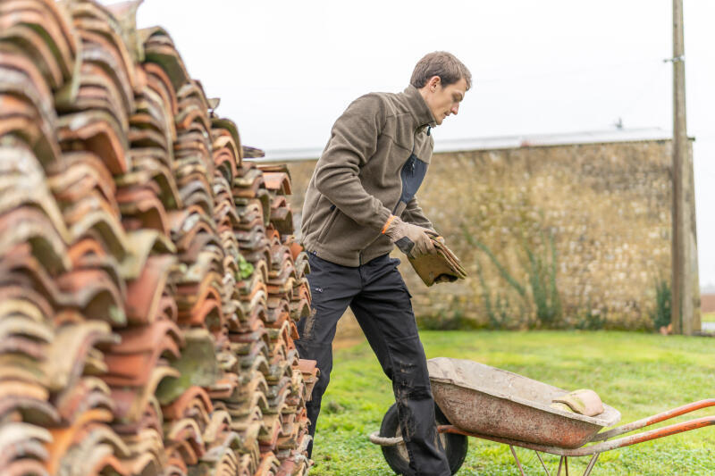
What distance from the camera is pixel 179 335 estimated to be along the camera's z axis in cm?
133

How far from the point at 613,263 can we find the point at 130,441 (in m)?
12.8

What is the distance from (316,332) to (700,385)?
5.78 metres

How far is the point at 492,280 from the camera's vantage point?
13.3 m

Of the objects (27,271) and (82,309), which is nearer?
(27,271)

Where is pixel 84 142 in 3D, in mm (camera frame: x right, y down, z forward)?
(-467, -163, 1104)

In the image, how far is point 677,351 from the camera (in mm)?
9836

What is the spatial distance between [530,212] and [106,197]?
42.1 feet

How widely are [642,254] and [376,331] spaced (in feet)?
34.9

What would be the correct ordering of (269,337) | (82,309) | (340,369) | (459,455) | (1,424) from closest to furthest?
(1,424)
(82,309)
(269,337)
(459,455)
(340,369)

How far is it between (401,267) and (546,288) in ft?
9.73

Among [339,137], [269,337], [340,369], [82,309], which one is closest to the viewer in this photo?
[82,309]

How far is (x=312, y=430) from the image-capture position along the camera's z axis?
11.1 ft

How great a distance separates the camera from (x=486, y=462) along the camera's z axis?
4.77 metres

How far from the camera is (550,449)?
11.8ft

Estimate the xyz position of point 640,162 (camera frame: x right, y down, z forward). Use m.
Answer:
(5.61, -1.51, 12.80)

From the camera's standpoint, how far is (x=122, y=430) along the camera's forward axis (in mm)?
1205

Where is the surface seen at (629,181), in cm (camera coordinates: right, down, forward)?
(541, -112, 1285)

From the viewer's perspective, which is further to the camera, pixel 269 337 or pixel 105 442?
pixel 269 337

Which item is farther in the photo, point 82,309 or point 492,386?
point 492,386

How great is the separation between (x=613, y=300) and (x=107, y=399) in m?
12.9

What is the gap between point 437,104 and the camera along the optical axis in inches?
139

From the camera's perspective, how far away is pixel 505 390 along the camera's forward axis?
4293 mm
